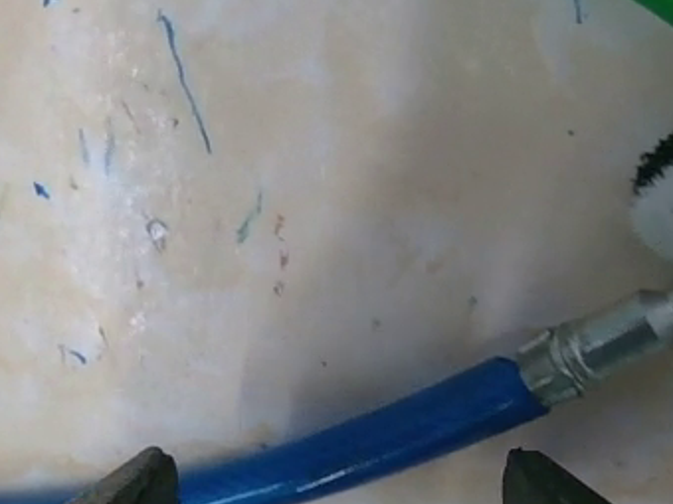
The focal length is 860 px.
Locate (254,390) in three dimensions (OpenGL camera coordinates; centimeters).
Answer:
(-1.6, -2.7, -16.5)

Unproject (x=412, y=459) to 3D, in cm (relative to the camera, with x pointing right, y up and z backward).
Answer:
(1.4, -3.7, -14.9)

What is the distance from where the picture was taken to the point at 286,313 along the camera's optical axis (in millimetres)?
159

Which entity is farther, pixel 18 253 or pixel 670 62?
pixel 18 253

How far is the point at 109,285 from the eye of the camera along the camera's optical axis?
17.0 cm

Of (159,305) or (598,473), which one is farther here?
(159,305)

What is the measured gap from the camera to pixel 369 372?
15.6cm

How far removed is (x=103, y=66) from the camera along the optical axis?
0.158m

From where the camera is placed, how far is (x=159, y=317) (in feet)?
0.552

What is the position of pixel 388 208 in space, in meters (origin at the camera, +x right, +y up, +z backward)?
(0.009, 0.007, -0.147)

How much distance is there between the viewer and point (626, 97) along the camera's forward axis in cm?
13.0

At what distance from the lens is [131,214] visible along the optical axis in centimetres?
16.4

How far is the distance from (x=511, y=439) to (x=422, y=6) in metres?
0.075

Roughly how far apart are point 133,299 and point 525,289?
76 mm

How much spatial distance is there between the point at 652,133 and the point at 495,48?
0.027 m

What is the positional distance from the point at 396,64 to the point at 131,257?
6.4 centimetres

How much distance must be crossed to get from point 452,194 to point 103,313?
7.5 centimetres

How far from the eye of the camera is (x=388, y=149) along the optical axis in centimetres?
14.5

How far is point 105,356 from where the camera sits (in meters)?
0.175

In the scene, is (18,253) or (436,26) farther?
(18,253)
